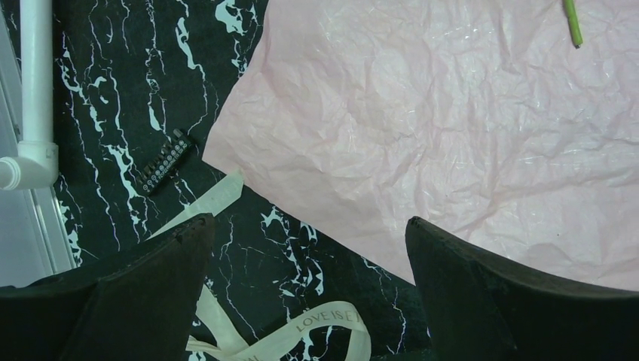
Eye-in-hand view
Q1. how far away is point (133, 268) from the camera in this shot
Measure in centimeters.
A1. Roughly 8.4 centimetres

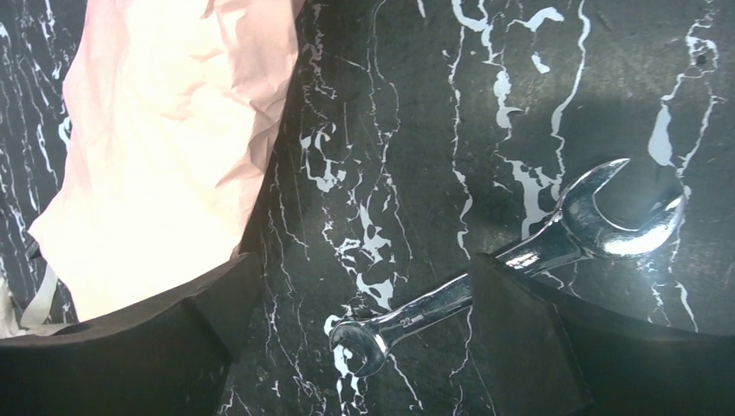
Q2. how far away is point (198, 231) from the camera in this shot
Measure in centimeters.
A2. Roughly 25.1 centimetres

